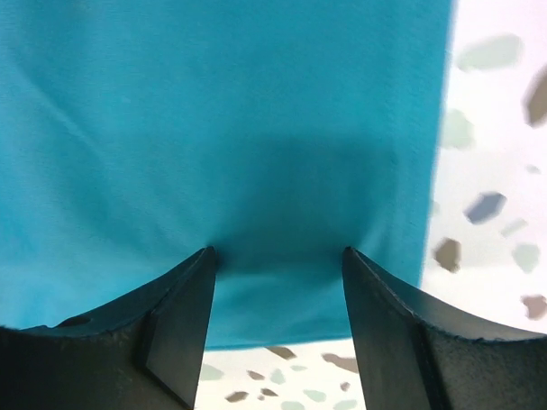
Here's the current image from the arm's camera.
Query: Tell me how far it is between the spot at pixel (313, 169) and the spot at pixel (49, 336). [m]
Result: 0.103 m
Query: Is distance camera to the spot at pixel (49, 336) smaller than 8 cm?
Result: yep
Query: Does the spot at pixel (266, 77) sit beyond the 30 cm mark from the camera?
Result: nope
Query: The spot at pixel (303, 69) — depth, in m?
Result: It's 0.115 m away.
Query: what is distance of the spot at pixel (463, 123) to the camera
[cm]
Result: The camera is 12.5 cm from the spot at pixel (463, 123).
